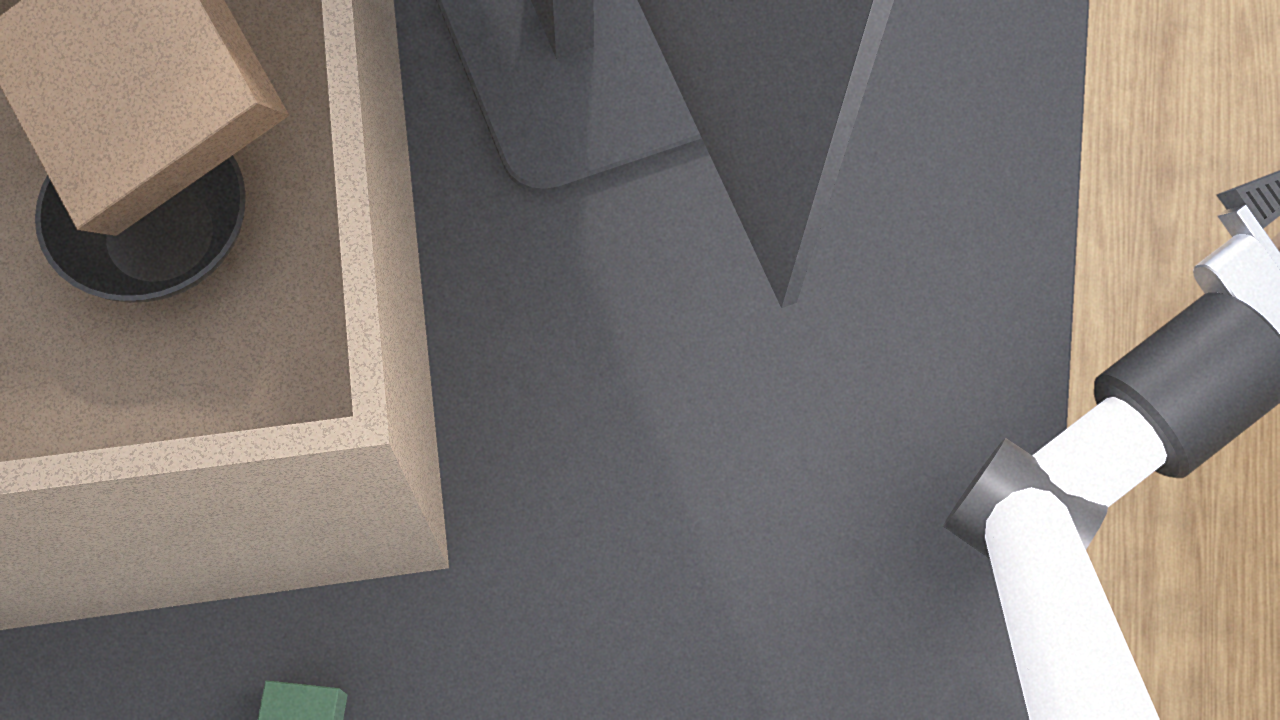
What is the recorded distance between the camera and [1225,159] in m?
1.932

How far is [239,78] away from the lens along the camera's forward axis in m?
0.721

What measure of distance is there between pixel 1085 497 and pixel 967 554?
116 millimetres

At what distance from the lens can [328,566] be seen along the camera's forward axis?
2.307 ft

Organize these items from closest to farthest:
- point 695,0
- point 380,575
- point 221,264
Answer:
point 695,0 → point 380,575 → point 221,264

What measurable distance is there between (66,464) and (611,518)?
307 mm

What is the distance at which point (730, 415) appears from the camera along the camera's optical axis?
0.779m

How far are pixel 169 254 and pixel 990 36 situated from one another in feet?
1.710

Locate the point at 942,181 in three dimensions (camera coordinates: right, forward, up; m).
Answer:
(0.183, 0.837, 0.108)

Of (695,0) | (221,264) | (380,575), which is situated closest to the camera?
(695,0)

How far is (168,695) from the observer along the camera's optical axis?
71.7 centimetres

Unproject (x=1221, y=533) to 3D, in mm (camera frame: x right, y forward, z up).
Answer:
(732, 1736, -218)

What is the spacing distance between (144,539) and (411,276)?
0.673 feet

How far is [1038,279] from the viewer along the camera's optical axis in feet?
2.673

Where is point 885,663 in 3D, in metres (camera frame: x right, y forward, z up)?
(0.130, 0.731, -0.161)

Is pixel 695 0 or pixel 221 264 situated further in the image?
pixel 221 264

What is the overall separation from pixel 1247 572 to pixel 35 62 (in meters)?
1.516

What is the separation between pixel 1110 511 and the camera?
5.718ft

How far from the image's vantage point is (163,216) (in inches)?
31.84

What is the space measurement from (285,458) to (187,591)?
0.693 ft

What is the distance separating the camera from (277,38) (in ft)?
2.819

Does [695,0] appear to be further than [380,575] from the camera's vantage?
No
